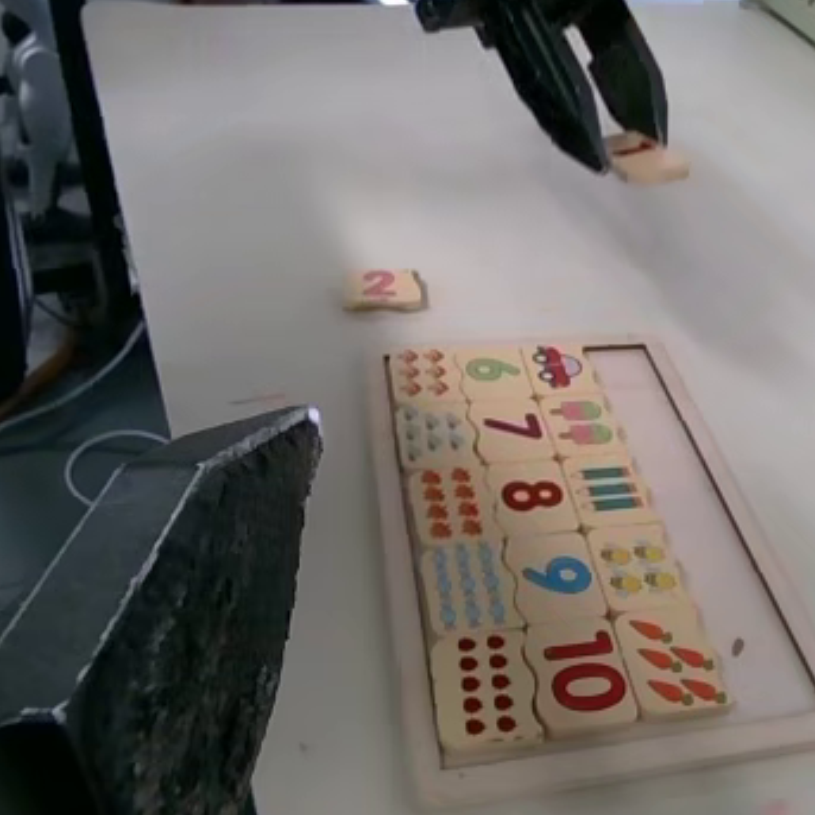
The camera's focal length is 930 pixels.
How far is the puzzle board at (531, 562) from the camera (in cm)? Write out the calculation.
True span ≈ 12.9 cm
Edge pixels: (385, 583), (759, 530)
Apparent span = √((759 − 385)² + (583 − 530)²) = 378 px
Distance from the camera = focal length × true span / apparent span = 930 × 12.9 / 378 = 31.7 cm
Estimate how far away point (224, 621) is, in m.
0.075
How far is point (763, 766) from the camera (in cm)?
25.6
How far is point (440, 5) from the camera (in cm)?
36.5
